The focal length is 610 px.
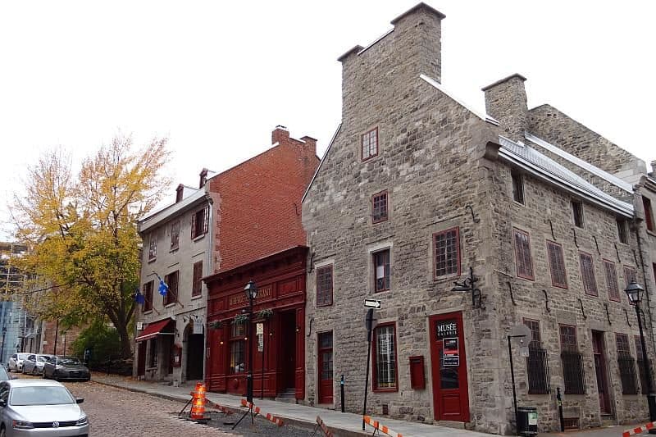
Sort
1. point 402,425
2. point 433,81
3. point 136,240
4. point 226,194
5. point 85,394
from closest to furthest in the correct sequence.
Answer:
point 402,425
point 433,81
point 85,394
point 226,194
point 136,240

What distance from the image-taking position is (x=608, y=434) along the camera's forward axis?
15383 millimetres

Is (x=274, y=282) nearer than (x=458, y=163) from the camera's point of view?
No

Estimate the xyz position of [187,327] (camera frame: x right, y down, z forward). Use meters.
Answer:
(-6.49, 5.03, 28.00)

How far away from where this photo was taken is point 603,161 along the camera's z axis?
25453mm

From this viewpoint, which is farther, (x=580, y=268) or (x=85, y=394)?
(x=85, y=394)

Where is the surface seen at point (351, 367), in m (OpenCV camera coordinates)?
(0.73, 4.64, 18.86)

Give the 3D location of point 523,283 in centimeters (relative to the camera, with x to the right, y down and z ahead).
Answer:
(525, 174, 1628)

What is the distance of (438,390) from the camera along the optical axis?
16.0m

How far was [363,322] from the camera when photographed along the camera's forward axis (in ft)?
61.3

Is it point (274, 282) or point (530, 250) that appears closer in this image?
point (530, 250)

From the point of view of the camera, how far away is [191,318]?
1087 inches

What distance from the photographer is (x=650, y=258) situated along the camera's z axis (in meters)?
22.8

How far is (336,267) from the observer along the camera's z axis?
2031 cm

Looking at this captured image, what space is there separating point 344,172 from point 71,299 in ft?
63.9

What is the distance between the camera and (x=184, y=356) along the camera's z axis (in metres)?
27.6

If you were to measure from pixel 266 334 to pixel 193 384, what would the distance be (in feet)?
20.7

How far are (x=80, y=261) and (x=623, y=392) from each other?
25.5 meters

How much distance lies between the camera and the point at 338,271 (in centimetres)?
2020

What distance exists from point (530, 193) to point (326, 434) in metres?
9.19

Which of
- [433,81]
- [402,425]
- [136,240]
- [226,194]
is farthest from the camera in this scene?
[136,240]

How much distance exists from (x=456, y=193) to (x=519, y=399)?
18.3 ft

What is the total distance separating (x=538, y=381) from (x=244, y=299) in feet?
41.1
